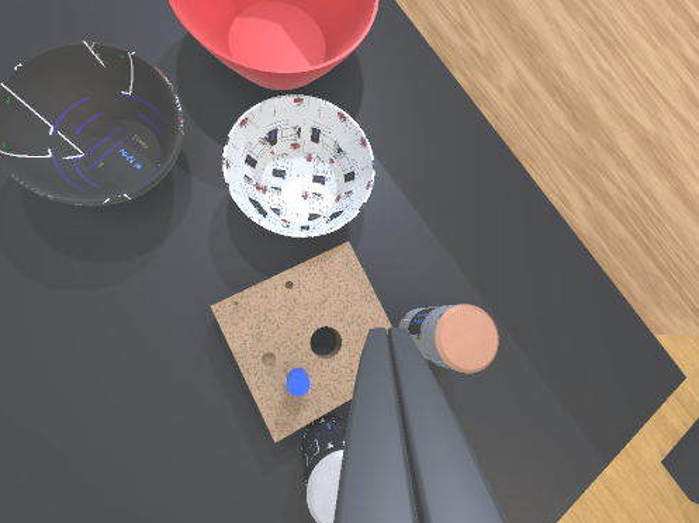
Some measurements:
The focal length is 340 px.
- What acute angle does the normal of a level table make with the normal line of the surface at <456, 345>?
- ~0°
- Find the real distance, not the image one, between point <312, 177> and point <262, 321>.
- ~20.1cm
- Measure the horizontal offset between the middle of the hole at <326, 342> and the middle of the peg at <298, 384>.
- ~5.0cm
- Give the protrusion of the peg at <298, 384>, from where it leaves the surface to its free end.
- ~3.7cm
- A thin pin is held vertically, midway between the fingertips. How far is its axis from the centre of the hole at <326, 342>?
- ~2.0cm
